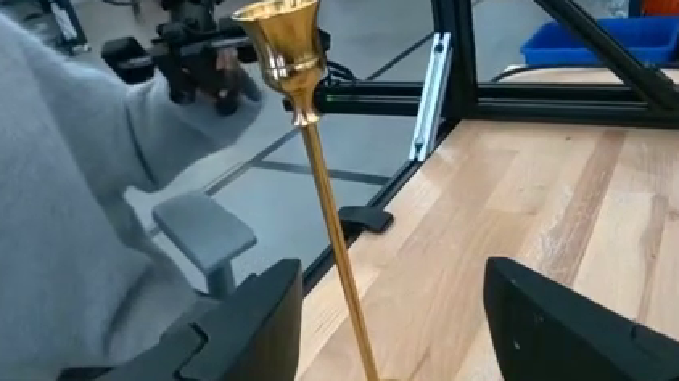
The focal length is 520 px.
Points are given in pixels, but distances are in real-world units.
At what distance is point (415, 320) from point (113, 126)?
0.344 meters

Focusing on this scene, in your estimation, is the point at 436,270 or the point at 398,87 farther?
the point at 398,87

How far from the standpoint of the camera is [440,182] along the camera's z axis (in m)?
0.512

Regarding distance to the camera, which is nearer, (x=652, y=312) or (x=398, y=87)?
(x=652, y=312)

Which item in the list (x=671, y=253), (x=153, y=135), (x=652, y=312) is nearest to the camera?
(x=652, y=312)

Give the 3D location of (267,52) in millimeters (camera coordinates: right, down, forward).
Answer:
(-25, -48, 181)

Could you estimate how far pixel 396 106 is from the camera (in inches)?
26.35

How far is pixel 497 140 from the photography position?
56.3 cm

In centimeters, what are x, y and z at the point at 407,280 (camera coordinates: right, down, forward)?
(5.3, 6.9, 39.9)

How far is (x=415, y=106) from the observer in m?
0.652

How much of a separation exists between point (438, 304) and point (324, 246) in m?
0.128

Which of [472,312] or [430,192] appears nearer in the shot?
[472,312]

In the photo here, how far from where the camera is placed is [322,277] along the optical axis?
0.425m

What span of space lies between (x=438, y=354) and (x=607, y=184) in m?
0.236

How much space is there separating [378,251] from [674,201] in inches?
9.54

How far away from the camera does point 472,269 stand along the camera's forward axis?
0.395 meters

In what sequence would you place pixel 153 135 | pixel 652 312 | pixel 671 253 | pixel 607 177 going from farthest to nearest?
pixel 153 135, pixel 607 177, pixel 671 253, pixel 652 312

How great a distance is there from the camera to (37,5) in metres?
4.463

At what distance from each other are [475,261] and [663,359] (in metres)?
0.347

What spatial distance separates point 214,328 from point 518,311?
0.051 m

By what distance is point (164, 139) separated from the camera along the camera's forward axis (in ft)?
1.679

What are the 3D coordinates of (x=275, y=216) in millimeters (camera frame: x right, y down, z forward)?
(-245, 100, 2013)

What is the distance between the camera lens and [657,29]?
6.132 ft
